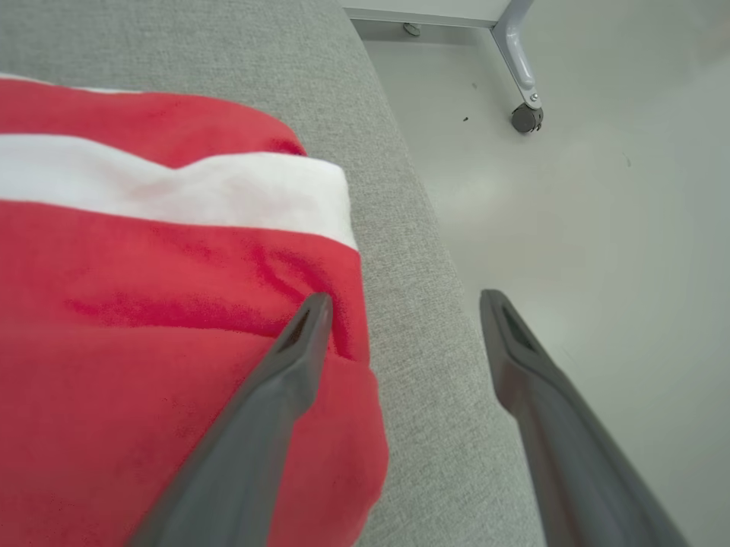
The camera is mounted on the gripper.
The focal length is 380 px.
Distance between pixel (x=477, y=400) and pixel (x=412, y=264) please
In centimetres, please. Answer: I get 6.4 centimetres.
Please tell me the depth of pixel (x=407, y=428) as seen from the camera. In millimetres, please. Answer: 139 millimetres.
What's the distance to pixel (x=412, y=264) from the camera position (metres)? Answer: Looks like 0.160 metres.
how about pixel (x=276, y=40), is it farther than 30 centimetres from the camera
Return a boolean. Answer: false
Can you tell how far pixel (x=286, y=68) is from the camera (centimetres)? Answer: Roughly 16.2 centimetres.
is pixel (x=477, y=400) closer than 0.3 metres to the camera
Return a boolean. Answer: true
